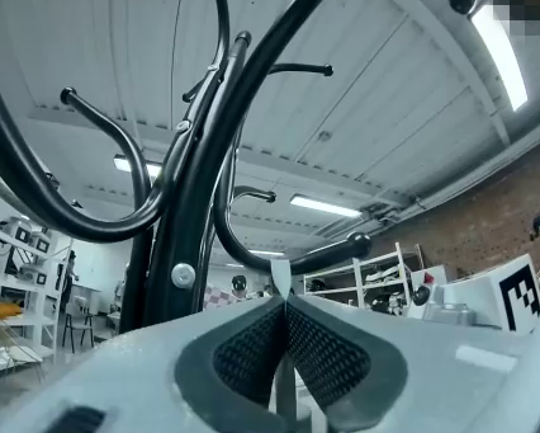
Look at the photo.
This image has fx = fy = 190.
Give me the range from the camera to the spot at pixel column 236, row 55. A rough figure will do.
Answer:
About 22 cm
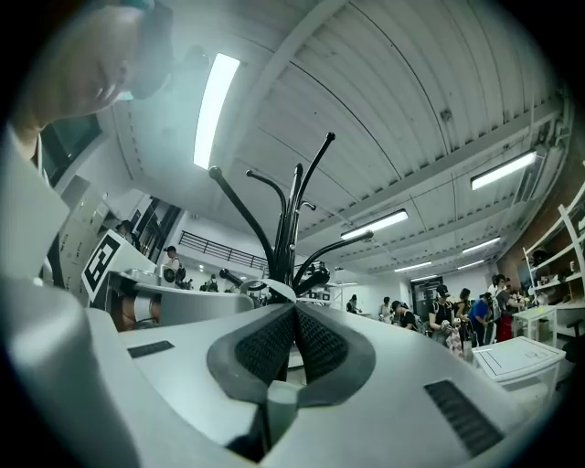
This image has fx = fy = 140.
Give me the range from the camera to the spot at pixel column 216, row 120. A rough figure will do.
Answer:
About 87 cm
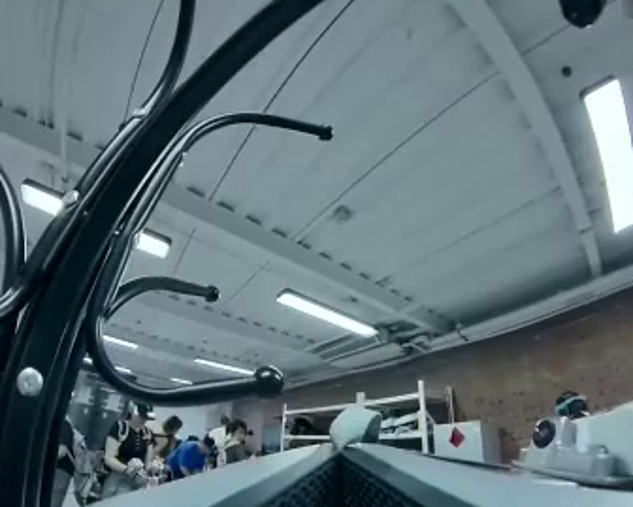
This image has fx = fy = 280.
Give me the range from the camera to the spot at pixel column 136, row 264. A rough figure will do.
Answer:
About 286 cm
